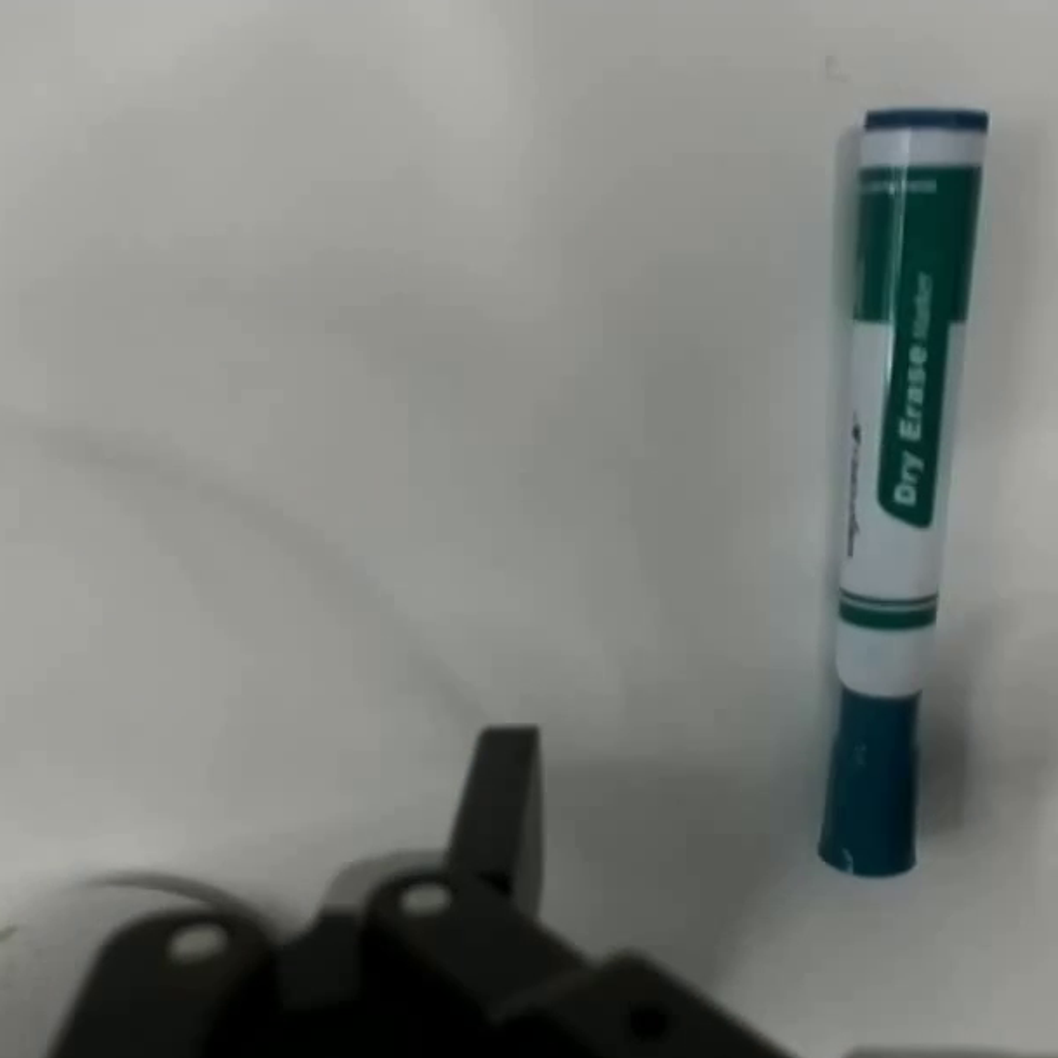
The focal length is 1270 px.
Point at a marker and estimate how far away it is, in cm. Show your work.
Position in the image: (909, 435)
Edge pixels: (846, 872), (920, 108)
Size in the image = sqrt((920 - 846)^2 + (872 - 108)^2) = 768 px
True size: about 12.5 cm
Depth = focal length * true size / size in the image = 1270 * 12.5 / 768 = 20.7 cm
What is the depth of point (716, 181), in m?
0.202
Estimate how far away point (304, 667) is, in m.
0.223
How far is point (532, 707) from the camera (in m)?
0.227
